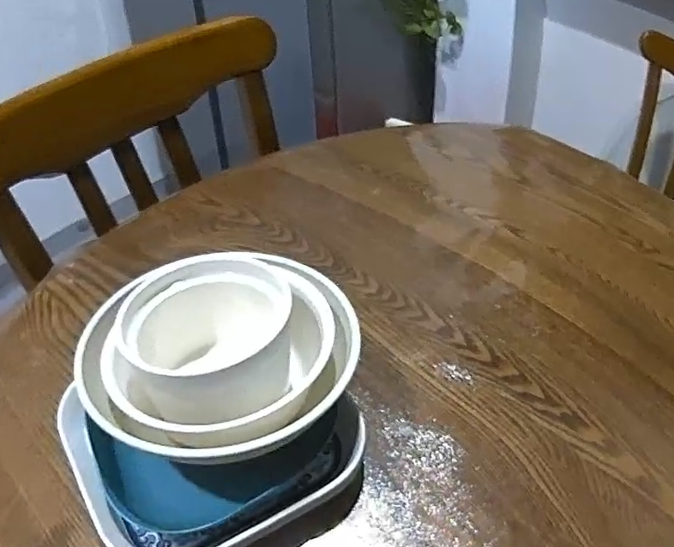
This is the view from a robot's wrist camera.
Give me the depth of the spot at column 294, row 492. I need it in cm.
Looks like 22.1 centimetres.
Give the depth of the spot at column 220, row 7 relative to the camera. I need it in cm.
The spot at column 220, row 7 sits about 122.7 centimetres away.
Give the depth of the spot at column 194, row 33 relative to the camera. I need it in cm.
Looks like 55.7 centimetres.
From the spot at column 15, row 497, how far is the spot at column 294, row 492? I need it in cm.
Straight line: 16.3 centimetres.
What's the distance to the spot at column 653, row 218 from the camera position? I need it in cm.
That's 49.1 centimetres.
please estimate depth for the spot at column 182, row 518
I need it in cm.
The depth is 20.8 centimetres.
